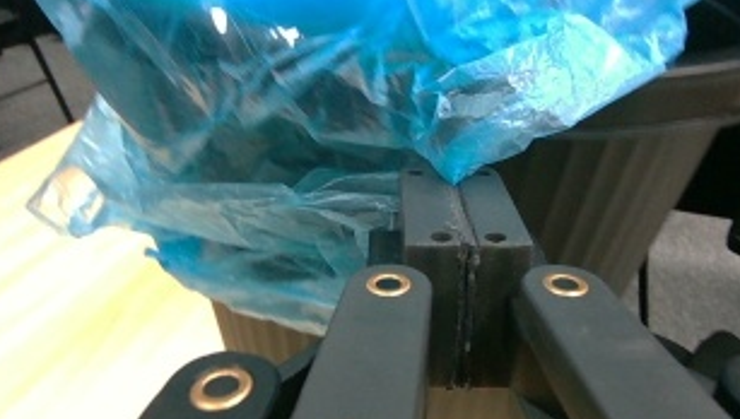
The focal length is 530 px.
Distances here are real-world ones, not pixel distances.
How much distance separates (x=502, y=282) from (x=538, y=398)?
0.018 metres

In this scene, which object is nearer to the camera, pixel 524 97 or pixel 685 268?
pixel 524 97

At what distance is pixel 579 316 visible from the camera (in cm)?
6.8

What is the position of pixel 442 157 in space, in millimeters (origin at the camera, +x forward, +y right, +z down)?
(106, 15, -11)

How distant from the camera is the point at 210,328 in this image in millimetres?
388

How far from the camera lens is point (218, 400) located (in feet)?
0.190

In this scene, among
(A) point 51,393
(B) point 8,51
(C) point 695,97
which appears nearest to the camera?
(C) point 695,97

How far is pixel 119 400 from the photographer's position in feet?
1.116

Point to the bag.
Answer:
(374, 63)

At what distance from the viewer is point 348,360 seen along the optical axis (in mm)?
61

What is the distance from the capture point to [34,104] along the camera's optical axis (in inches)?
77.18

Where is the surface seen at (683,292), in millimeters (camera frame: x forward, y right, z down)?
(1253, 780, 207)

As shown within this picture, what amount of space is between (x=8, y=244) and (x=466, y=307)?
1.578 feet

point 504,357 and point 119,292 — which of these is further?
point 119,292

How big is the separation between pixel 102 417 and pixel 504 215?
0.330 m

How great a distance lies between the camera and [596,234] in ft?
0.515

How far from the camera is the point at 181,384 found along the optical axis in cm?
6.0

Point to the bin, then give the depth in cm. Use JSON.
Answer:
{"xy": [676, 114], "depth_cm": 12.0}

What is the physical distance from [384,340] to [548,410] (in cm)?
3.1
